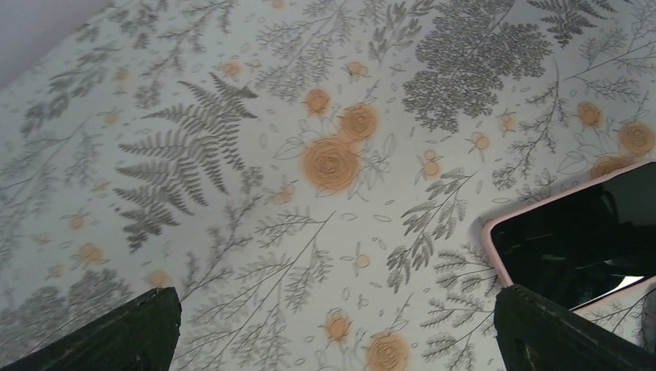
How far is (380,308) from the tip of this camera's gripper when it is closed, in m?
0.152

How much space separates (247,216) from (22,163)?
193mm

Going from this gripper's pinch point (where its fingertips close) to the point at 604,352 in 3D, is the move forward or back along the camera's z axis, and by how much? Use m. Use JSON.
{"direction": "back", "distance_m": 0.038}

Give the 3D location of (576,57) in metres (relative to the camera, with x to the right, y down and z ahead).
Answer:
(0.211, -0.109, 0.283)

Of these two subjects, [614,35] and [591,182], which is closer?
[591,182]

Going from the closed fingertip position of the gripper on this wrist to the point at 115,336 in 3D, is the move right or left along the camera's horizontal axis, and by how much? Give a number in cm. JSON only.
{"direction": "left", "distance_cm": 4.6}

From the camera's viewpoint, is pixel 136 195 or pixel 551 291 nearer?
pixel 551 291

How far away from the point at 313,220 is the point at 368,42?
0.536ft

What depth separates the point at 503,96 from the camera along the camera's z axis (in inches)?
10.83

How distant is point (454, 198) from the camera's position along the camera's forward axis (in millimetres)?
253

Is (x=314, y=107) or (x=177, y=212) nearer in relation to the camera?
(x=177, y=212)

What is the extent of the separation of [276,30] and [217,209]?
0.166 metres

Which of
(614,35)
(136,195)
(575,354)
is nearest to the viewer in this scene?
(575,354)

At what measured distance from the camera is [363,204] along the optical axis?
0.832ft

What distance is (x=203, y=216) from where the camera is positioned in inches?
10.01

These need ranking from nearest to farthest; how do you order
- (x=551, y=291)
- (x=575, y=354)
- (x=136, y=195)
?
(x=575, y=354)
(x=551, y=291)
(x=136, y=195)

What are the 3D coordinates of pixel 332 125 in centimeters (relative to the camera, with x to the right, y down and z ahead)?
(0.2, -4.8, 27.1)

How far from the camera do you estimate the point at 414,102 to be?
0.903ft

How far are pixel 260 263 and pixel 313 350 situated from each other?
0.071 metres

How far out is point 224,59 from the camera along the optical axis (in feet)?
0.953

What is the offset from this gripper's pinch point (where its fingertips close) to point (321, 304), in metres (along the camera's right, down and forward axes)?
(-0.007, 0.050, 0.140)

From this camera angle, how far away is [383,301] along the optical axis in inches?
9.25

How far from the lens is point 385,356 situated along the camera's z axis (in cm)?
22.5

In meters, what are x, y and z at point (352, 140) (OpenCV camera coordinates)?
(0.018, -0.035, 0.268)

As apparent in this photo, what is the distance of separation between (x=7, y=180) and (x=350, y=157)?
27.5 centimetres

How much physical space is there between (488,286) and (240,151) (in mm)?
210

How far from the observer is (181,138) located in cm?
27.2
